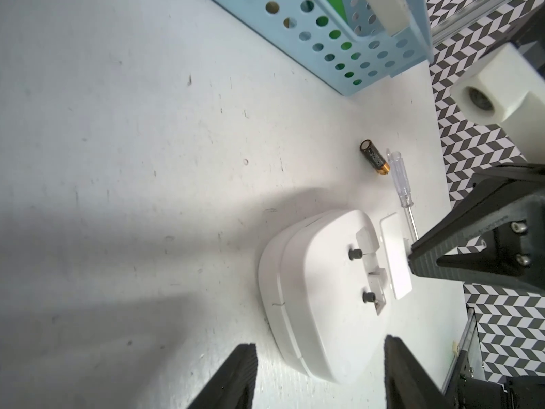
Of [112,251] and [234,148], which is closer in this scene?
[112,251]

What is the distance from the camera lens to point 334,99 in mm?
238

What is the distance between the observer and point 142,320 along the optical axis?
0.321ft

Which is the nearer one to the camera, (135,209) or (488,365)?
(135,209)

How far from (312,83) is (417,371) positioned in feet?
0.70

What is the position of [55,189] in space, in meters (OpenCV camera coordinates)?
(-0.077, -0.005, 0.088)

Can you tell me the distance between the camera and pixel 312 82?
0.701 feet

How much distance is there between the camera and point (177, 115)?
0.12 m

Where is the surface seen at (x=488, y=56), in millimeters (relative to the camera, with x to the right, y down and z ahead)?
(114, -74, 114)

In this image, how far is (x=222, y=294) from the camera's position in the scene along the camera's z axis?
12.3cm

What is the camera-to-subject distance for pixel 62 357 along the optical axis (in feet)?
0.27

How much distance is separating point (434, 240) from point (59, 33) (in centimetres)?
22.0

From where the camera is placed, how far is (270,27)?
16.3cm

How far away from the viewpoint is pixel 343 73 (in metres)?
0.21

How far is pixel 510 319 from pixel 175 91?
78.4cm

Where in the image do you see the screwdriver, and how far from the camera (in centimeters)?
[400, 184], 30.7 centimeters

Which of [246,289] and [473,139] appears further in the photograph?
[473,139]

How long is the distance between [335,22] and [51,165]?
0.570ft
